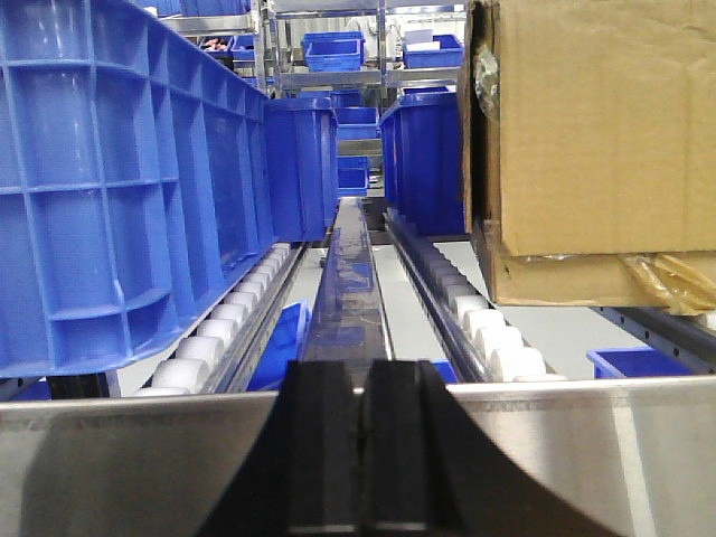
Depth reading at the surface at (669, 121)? about 331 mm
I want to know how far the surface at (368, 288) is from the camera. about 415 mm
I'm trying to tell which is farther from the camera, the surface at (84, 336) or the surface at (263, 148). the surface at (263, 148)
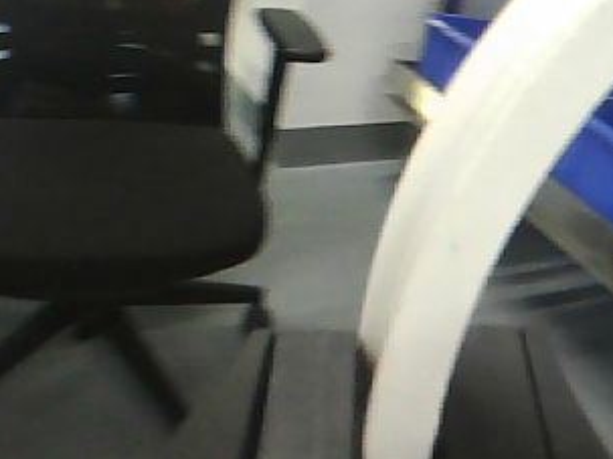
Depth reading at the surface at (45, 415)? about 1662 mm
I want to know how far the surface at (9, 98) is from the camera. about 1714 mm
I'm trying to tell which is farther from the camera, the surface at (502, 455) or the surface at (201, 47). the surface at (201, 47)
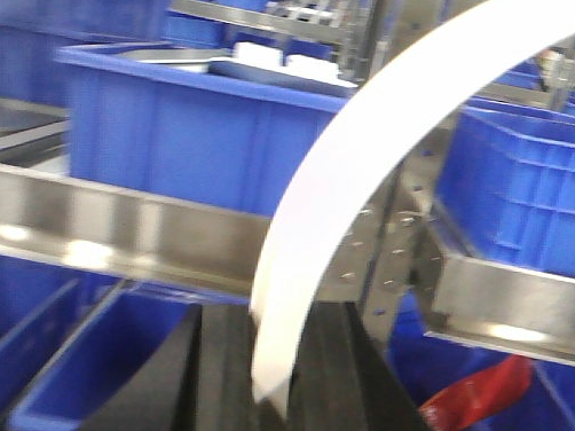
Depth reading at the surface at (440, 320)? about 703 mm
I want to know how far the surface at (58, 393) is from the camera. about 949 mm
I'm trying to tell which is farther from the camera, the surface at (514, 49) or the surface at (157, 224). the surface at (157, 224)
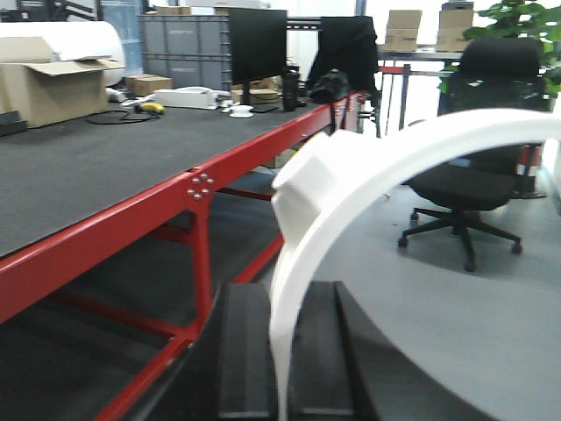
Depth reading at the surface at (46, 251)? about 858 mm
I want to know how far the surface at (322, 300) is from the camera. about 105 mm
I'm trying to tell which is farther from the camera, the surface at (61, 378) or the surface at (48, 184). the surface at (61, 378)
